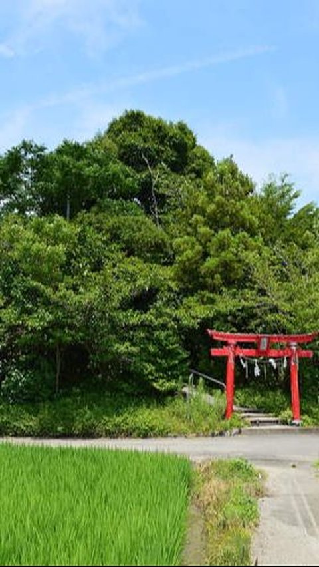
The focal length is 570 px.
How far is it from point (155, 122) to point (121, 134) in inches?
53.5

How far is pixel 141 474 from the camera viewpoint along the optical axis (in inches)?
233

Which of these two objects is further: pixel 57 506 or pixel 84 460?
pixel 84 460

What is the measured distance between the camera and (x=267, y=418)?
43.4ft

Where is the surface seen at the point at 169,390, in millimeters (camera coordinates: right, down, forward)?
(230, 2566, 13586)

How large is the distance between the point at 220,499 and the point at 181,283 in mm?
10462

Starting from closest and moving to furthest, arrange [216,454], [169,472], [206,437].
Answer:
[169,472]
[216,454]
[206,437]

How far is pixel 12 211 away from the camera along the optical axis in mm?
17781

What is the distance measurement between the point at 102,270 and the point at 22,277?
6.70ft

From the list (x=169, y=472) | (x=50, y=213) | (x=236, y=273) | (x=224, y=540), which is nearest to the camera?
(x=224, y=540)

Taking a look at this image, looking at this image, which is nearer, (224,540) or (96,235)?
(224,540)

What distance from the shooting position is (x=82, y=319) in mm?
12523

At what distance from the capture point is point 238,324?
15.3 meters

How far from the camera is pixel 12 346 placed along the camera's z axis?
14.1m

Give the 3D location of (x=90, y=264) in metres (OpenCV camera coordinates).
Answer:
(-1.80, -0.49, 14.75)

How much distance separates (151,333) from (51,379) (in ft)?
8.68

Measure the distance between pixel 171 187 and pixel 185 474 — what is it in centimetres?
1446

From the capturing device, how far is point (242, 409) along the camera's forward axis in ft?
45.6

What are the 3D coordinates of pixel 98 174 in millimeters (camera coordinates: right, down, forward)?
(-1932, -3435, 17859)

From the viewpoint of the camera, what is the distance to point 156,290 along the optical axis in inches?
605

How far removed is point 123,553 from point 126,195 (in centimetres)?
1701

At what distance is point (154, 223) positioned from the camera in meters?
18.7
